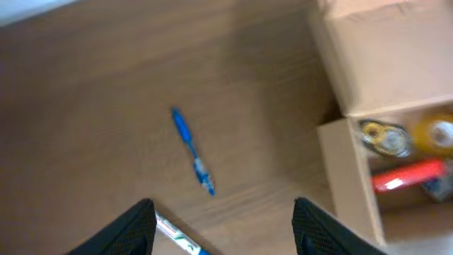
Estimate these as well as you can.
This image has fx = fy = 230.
the lid at (x=392, y=41) approach depth from the fingertips:
8.2 in
the lid at (x=392, y=41) alignment move from the tool axis:
right: 7.5 in, up: 1.8 in
